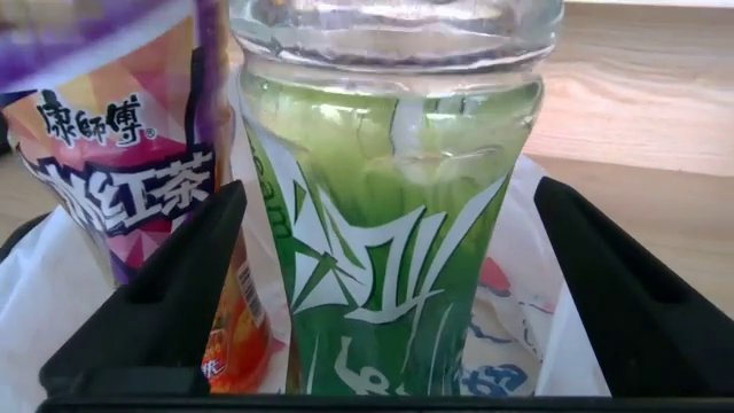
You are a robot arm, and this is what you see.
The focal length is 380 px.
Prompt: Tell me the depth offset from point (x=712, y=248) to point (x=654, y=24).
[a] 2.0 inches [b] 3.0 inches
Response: a

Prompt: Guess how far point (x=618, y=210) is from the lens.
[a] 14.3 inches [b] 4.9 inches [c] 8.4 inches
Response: a

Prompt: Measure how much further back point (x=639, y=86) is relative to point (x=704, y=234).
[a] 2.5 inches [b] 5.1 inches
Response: a

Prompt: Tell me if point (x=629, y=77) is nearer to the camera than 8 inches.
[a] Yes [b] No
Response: b

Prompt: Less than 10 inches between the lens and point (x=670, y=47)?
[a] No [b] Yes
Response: a

